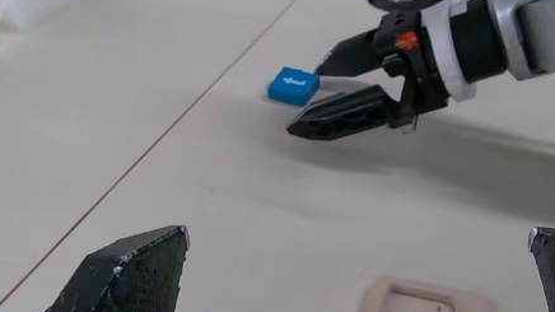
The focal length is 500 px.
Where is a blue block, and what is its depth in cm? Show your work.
Position in the image: (293, 85)
Endpoints: (274, 81), (315, 92)
Size in pixels = sqrt((315 - 274)^2 + (92 - 81)^2) = 42 px
Real size ≈ 3.1 cm
Distance from the camera = focal length * real size / size in pixels = 500 * 3.1 / 42 = 36.9 cm
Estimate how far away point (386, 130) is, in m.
0.344
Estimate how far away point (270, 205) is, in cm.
29.4
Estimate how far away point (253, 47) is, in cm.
42.8
